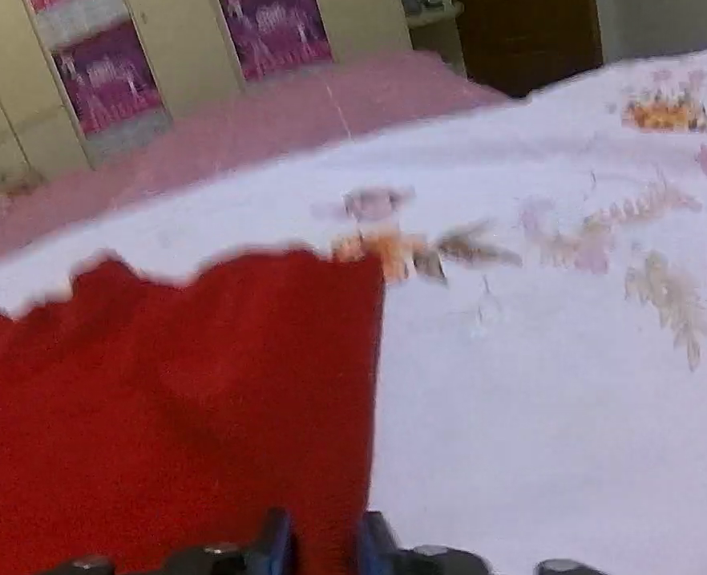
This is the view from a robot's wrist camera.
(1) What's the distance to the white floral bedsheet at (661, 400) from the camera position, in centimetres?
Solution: 18.1 centimetres
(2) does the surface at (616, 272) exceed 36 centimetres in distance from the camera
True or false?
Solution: False
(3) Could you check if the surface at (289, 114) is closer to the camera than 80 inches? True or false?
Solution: True
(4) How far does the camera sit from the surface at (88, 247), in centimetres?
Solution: 42.5 centimetres
